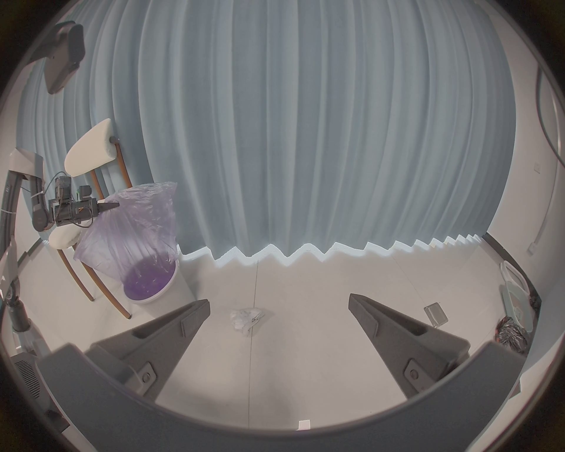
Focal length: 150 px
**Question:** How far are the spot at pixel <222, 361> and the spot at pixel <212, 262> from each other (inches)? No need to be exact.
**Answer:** around 20 in

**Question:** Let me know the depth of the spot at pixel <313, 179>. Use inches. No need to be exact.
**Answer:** around 24 in

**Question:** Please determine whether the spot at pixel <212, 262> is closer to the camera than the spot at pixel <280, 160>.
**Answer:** no

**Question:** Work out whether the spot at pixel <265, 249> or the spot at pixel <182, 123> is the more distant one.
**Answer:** the spot at pixel <265, 249>

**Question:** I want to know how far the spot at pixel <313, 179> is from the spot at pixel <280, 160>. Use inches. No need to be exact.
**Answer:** around 6 in

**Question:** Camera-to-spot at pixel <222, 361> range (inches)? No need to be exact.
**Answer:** around 15 in

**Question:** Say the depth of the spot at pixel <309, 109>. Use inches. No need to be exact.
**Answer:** around 17 in

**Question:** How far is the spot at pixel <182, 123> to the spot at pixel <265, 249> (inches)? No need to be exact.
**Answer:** around 29 in

